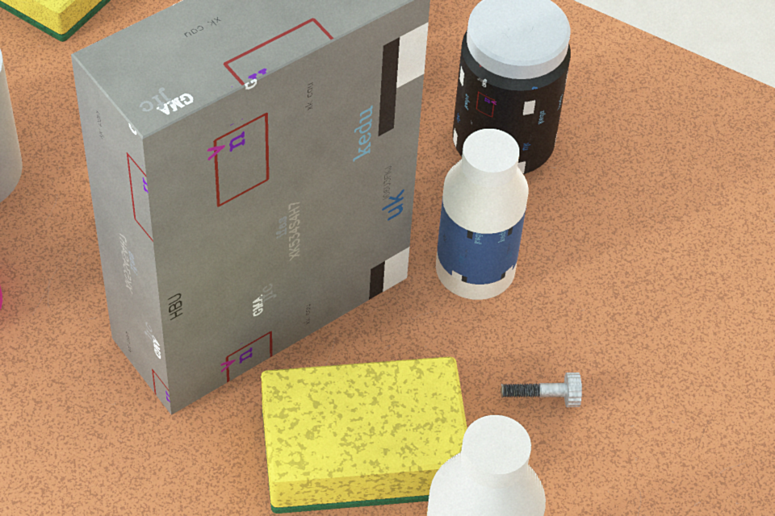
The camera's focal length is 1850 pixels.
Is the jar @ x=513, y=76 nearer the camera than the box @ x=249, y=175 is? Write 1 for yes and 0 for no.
0

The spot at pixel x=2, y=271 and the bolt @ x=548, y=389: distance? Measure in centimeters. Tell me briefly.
31.8 cm

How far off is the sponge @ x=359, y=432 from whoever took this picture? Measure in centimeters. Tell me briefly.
Somewhere near 95.9 cm.

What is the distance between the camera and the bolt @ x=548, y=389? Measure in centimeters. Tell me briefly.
Roughly 100.7 cm from the viewpoint.

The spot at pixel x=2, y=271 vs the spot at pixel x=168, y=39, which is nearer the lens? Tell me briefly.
I'd say the spot at pixel x=168, y=39.

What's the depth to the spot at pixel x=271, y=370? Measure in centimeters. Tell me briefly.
Around 98.1 cm.

